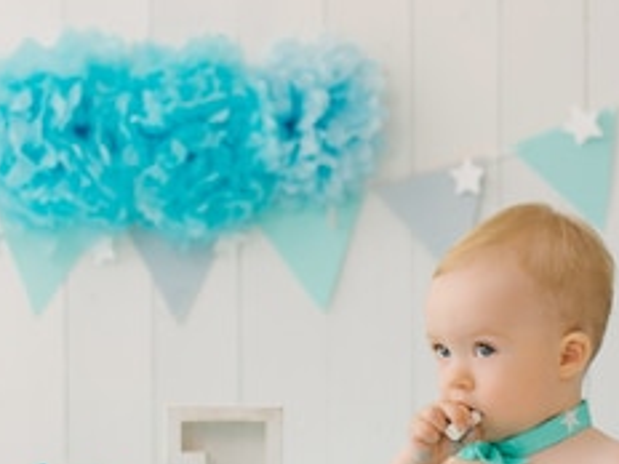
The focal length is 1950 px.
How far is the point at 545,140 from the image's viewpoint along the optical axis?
3091 mm

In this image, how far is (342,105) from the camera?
3.01m

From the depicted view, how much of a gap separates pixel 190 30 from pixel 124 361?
0.53 meters

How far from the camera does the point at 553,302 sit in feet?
6.99

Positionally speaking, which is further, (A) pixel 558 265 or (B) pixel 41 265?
(B) pixel 41 265

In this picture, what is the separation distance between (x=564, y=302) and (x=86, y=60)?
1077 millimetres

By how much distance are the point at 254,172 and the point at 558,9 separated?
1.82 ft

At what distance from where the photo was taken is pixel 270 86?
2994 mm

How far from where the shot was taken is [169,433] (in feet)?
7.42

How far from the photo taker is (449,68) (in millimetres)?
3101

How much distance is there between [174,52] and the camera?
118 inches

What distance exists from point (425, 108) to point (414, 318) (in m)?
0.33

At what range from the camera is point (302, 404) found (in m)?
3.04

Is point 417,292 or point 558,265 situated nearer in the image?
point 558,265

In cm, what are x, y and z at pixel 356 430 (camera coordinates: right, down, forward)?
(7, 31, 306)

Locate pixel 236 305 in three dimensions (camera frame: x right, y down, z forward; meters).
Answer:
(-0.11, 0.11, 3.04)

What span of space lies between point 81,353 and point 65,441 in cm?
14

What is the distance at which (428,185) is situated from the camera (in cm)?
306

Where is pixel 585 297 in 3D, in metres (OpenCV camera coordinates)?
(0.30, 0.07, 2.14)

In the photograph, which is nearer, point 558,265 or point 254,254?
point 558,265

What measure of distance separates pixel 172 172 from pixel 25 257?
282 mm
